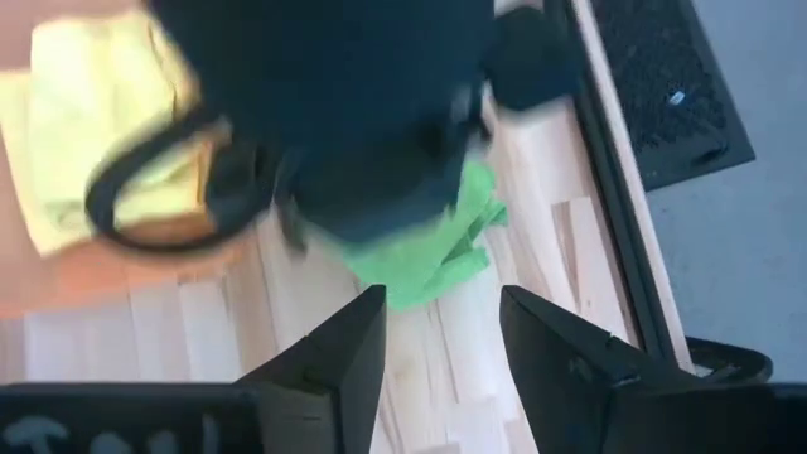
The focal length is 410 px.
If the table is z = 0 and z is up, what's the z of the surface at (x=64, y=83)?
about 4.7 cm
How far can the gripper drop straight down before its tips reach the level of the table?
about 27.0 cm
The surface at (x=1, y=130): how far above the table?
about 3.6 cm
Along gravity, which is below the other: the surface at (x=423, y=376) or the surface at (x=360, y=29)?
the surface at (x=423, y=376)
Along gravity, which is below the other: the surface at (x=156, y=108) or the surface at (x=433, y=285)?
the surface at (x=433, y=285)
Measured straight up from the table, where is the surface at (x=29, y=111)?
about 3.9 cm
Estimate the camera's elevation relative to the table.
about 38.0 cm
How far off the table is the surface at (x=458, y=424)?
about 0.0 cm
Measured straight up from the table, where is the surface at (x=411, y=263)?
about 4.2 cm
